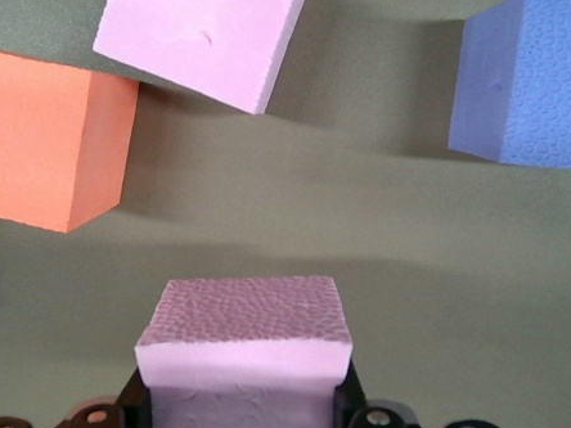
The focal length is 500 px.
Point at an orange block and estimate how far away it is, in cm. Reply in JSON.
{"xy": [25, 136], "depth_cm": 18.3}
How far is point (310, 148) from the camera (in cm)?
24.1
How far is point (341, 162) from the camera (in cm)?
24.2
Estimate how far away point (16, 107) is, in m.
0.181
